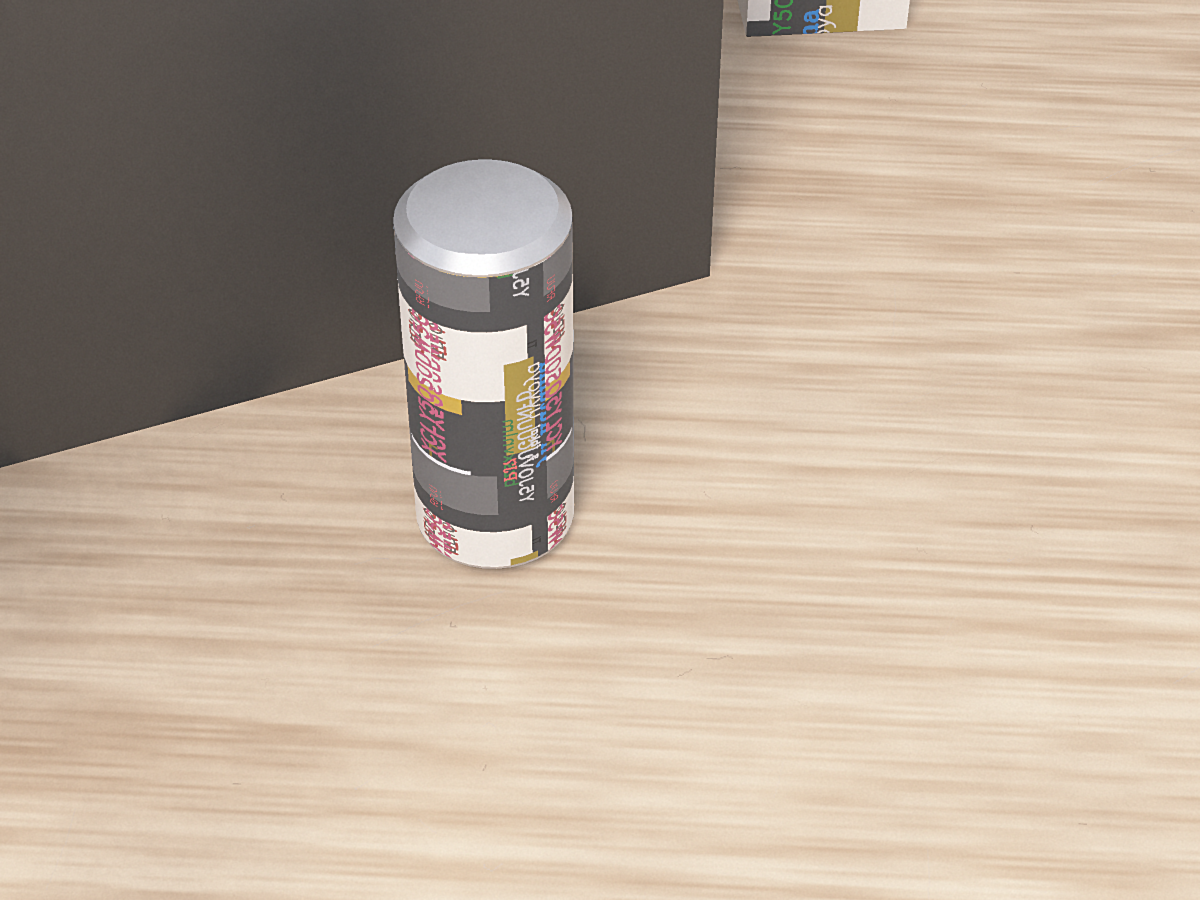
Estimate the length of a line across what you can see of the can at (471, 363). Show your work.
True span ~ 5.2 cm
Edge pixels: (404, 364), (572, 363)
Apparent span = sqrt((572 - 404)**2 + (364 - 363)**2) = 168 px
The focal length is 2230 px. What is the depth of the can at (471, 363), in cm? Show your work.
Depth = focal length * true span / apparent span = 2230 * 5.2 / 168 = 69.0 cm
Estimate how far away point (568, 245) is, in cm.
66.0
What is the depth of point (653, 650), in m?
0.713
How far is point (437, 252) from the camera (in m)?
0.646
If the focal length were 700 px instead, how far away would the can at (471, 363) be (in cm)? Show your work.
Depth = focal length * true span / apparent span = 700 * 5.2 / 168 = 21.7 cm
